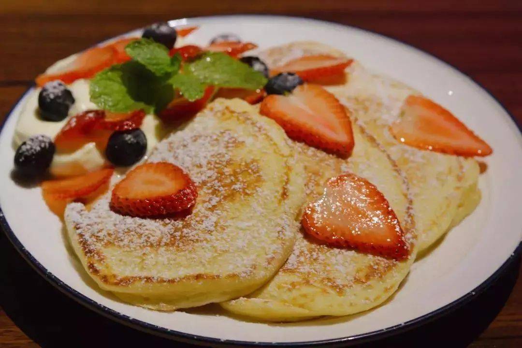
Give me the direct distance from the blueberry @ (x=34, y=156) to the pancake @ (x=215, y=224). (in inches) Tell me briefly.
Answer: Looks like 3 inches.
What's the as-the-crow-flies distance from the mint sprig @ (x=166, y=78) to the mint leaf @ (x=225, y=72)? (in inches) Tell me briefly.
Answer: Roughly 1 inch.
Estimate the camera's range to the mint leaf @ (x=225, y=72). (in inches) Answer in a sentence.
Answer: Its depth is about 12 inches.
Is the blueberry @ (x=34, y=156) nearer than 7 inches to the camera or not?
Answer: nope
